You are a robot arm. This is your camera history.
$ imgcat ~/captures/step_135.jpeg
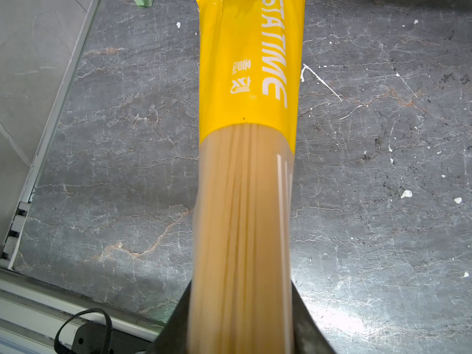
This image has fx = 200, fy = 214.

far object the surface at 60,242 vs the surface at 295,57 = surface at 60,242
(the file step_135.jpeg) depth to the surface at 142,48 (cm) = 30.0
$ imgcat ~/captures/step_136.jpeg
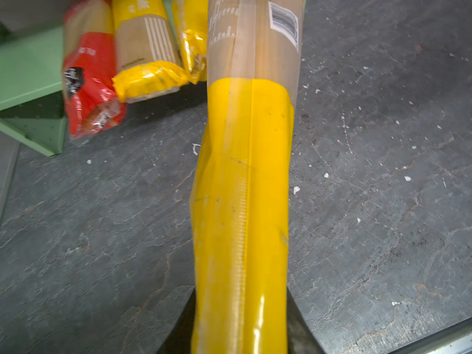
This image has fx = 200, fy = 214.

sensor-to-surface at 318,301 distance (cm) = 24.1
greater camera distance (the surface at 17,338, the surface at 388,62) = surface at 388,62
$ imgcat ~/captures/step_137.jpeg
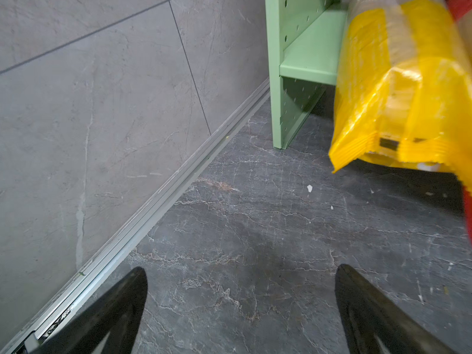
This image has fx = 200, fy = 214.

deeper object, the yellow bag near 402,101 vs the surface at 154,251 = surface at 154,251
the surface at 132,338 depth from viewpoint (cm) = 9.0
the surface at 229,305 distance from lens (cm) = 19.3
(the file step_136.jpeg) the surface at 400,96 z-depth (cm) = 34.3
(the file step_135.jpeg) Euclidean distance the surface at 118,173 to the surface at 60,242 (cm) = 11.2
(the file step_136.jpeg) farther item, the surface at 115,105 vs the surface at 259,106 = surface at 115,105
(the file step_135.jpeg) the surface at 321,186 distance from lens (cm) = 23.6
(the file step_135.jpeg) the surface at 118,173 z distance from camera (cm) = 27.4
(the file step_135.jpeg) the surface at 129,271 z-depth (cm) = 25.2
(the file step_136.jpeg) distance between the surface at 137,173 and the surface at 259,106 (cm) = 31.3
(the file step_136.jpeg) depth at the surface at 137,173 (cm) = 34.8
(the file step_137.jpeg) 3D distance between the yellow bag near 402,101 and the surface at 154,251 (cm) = 25.8
